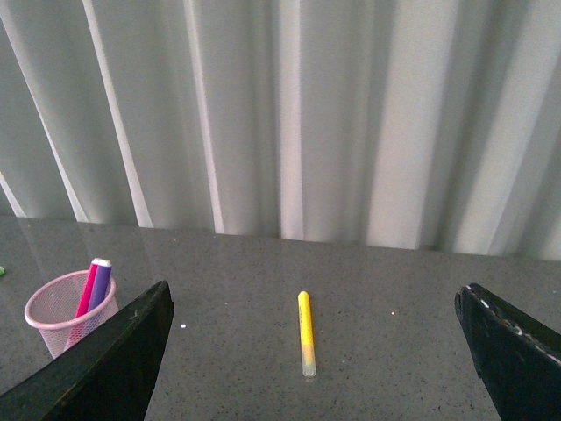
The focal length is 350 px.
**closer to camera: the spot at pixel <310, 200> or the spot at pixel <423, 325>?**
spot at pixel <423, 325>

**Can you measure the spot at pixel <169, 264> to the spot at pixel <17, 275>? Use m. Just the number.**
0.255

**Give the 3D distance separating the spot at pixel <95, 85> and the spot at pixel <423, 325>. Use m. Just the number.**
0.653

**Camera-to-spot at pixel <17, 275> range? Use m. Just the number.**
0.586

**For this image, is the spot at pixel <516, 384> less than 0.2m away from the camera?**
Yes

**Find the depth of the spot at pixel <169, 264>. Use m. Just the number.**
0.601

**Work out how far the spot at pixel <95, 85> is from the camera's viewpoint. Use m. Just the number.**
0.606

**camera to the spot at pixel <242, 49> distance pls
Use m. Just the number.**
0.534

